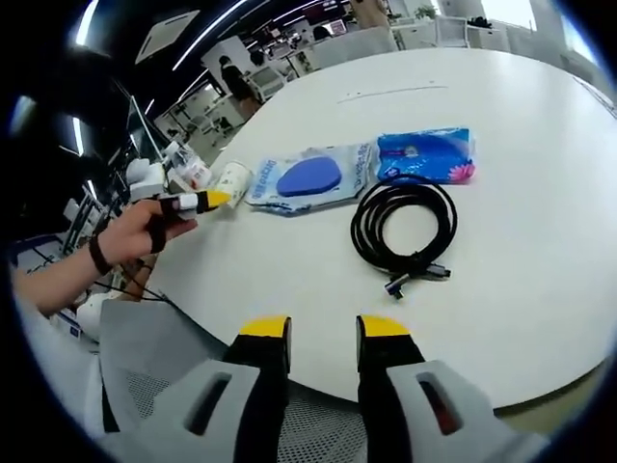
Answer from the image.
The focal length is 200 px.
camera-to-surface at (281, 75) distance: 220.3 cm
blue tissue pack position in the image: (424, 154)
closer one (the surface at (238, 312), the cup): the surface at (238, 312)
the surface at (272, 108) depth value: 70.4 cm
range to the packet at (310, 178): 29.7 cm
